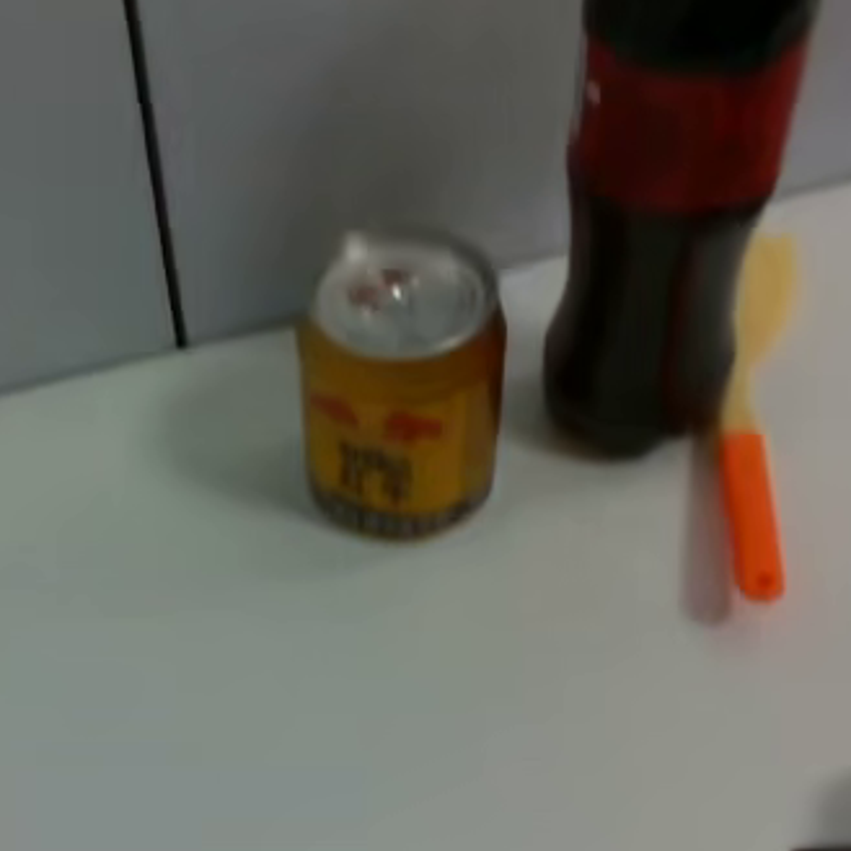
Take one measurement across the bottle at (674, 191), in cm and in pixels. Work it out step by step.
Physical span ≈ 5.1 cm
Edge pixels: (570, 180), (765, 202)
Span in pixels = √((765 − 570)² + (202 − 180)²) = 196 px
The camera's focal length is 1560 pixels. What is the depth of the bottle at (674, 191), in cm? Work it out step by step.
Distance from the camera = focal length × physical span ÷ span in pixels = 1560 × 5.1 ÷ 196 = 40.6 cm
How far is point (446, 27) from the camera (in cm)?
48.0
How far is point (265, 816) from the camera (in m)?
0.416
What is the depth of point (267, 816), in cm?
41.6
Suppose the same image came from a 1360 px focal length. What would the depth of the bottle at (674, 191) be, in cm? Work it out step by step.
Distance from the camera = focal length × physical span ÷ span in pixels = 1360 × 5.1 ÷ 196 = 35.4 cm
